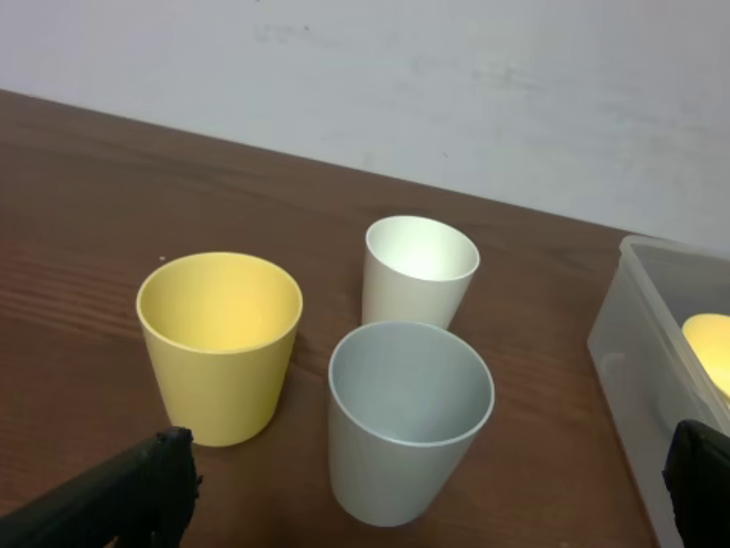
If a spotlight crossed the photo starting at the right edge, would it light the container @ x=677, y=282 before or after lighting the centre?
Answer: before
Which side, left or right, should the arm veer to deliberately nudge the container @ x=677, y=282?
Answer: right
